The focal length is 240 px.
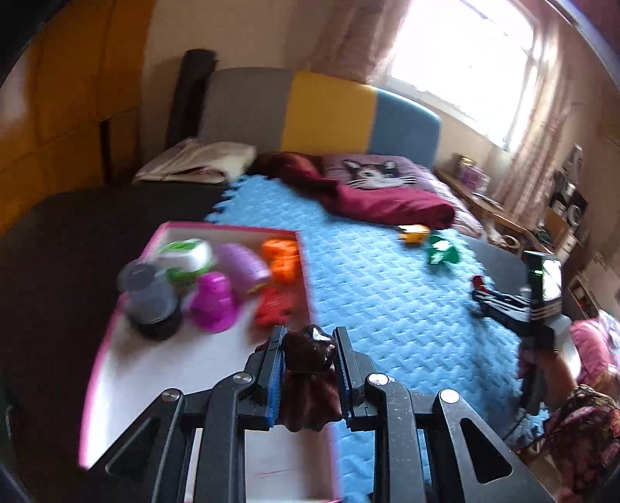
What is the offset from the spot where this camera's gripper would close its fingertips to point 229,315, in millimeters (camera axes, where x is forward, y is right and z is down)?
(95, -78, 10)

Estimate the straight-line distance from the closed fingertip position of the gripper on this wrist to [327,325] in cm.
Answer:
12.1

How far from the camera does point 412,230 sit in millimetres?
411

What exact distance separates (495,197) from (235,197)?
182.1 centimetres

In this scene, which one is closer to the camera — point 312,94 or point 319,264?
point 319,264

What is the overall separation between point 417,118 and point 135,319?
48.34 inches

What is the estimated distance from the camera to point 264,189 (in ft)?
1.515

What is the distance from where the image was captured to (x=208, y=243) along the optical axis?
11.44 inches

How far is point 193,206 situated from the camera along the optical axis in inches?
15.27

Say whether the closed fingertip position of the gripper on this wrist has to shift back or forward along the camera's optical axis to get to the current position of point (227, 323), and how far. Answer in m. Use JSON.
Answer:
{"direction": "forward", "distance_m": 0.088}

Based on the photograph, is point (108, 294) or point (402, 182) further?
point (402, 182)

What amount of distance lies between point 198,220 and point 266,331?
0.237 metres

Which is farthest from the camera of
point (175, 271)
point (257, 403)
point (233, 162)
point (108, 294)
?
point (233, 162)

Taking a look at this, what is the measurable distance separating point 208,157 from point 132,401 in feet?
2.164

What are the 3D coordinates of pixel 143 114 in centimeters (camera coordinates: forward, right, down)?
(89.8, -94.8, -90.0)

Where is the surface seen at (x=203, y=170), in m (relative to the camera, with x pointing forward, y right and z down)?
(0.523, -0.264, -0.253)

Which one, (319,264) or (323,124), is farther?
(323,124)

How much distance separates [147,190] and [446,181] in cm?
138.4

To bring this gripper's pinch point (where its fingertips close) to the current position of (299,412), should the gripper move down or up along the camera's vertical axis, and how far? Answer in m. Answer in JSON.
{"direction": "down", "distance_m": 0.035}

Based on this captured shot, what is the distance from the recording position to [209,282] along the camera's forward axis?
0.200 metres

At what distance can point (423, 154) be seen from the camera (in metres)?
0.957

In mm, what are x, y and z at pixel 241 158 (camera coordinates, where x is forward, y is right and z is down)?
(659, -205, -349)

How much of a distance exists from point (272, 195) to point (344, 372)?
0.418 m

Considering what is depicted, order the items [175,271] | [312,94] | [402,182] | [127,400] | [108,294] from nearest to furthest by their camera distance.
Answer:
1. [127,400]
2. [175,271]
3. [108,294]
4. [402,182]
5. [312,94]

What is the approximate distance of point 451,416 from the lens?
0.167 feet

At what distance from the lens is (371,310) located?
0.907 ft

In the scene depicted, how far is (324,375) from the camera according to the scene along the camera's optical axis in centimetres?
10.5
